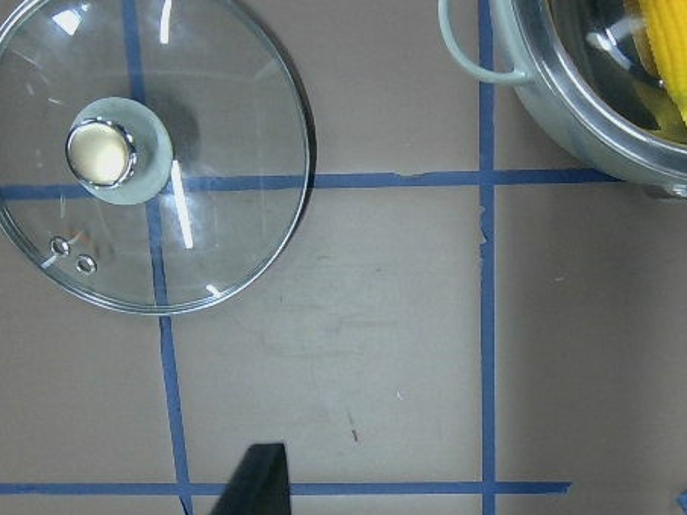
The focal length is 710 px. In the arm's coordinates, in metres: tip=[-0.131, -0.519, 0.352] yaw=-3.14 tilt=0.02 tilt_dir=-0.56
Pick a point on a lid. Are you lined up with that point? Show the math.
Lid: pixel (211, 215)
Where the gripper would land: (484, 247)
Gap right in the picture: about -0.193 m
Gap up in the picture: about 0.024 m
Picture right, in the arm's axes = (cos(yaw), sin(yaw)) = (cos(-3.14), sin(-3.14)) = (-1.000, -0.002)
Picture up, in the arm's axes = (-sin(yaw), cos(yaw)) = (0.002, -1.000)
Move = gap right * picture right + gap up * picture up = -0.193 * (-1.000, -0.002) + 0.024 * (0.002, -1.000) = (0.193, -0.024) m
New position = tip + move = (-0.131, -0.519) + (0.193, -0.024) = (0.062, -0.543) m
Length of the move = sqrt(0.193^2 + (-0.024)^2) = 0.194 m
Lined up (within 0.02 m)? 0.194 >= 0.02, so no
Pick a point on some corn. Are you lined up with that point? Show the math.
Corn: pixel (678, 18)
Where the gripper would land: (484, 247)
Gap right in the picture: about 0.103 m
Gap up in the picture: about 0.136 m
Picture right, in the arm's axes = (cos(yaw), sin(yaw)) = (cos(-3.14), sin(-3.14)) = (-1.000, -0.002)
Picture up, in the arm's axes = (-sin(yaw), cos(yaw)) = (0.002, -1.000)
Move = gap right * picture right + gap up * picture up = 0.103 * (-1.000, -0.002) + 0.136 * (0.002, -1.000) = (-0.103, -0.136) m
New position = tip + move = (-0.131, -0.519) + (-0.103, -0.136) = (-0.234, -0.655) m
Length of the move = sqrt((-0.103)^2 + (-0.136)^2) = 0.171 m
Lined up (within 0.02 m)? 0.171 >= 0.02, so no
